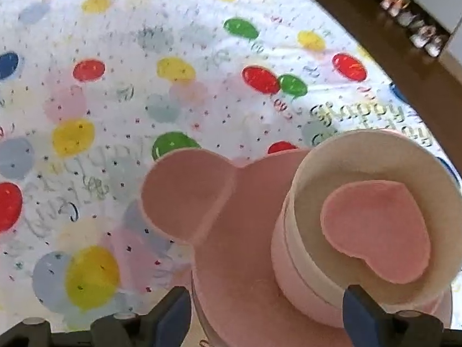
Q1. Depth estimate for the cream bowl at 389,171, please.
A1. About 27.0 cm.

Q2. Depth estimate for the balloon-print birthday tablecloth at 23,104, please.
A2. About 36.1 cm.

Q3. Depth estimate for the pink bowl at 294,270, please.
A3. About 24.7 cm.

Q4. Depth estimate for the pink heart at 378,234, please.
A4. About 26.3 cm.

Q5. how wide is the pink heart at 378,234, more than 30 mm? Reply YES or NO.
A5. YES

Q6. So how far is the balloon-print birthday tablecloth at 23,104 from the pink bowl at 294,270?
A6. Close to 31.8 cm.

